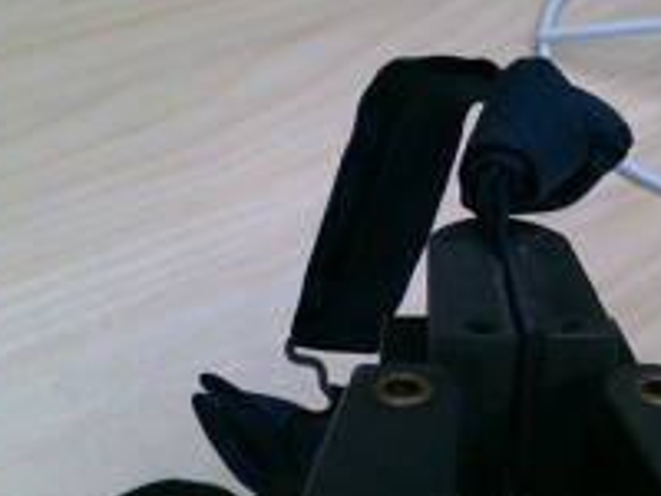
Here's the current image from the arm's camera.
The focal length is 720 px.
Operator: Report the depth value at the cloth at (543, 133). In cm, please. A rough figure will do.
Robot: Roughly 12 cm.
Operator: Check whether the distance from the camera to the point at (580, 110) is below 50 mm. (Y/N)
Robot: N.
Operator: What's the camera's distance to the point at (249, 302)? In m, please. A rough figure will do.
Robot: Roughly 0.24 m.
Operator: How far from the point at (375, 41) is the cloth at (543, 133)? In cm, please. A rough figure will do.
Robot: Roughly 19 cm.
